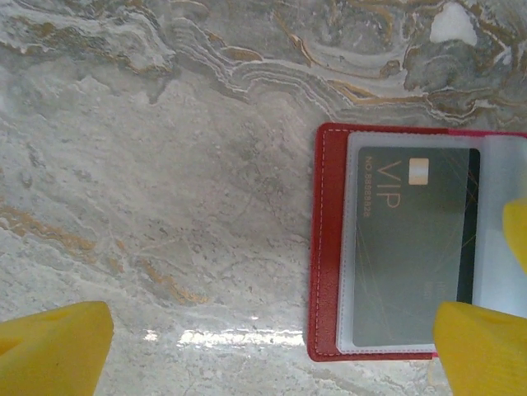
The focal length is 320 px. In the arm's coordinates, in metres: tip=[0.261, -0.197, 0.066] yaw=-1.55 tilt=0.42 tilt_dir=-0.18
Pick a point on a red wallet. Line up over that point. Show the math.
Red wallet: pixel (329, 248)
Spot straight below the gripper: (262, 273)
Offset right in the image ≈ 0.030 m
Offset up in the image ≈ 0.011 m
Image right, in the arm's axes = (cos(yaw), sin(yaw)) = (cos(-1.55), sin(-1.55)) = (0.021, -1.000)
Image up, in the arm's axes = (-sin(yaw), cos(yaw)) = (1.000, 0.021)
Move = offset right × image right + offset up × image up = 0.030 × (0.021, -1.000) + 0.011 × (1.000, 0.021) = (0.012, -0.030) m
New position = tip + move = (0.261, -0.197) + (0.012, -0.030) = (0.273, -0.227) m
Distance to move = √(0.012² + (-0.030)²) = 0.032 m
Lined up already (within 0.02 m)? 0.032 ≥ 0.02, so no
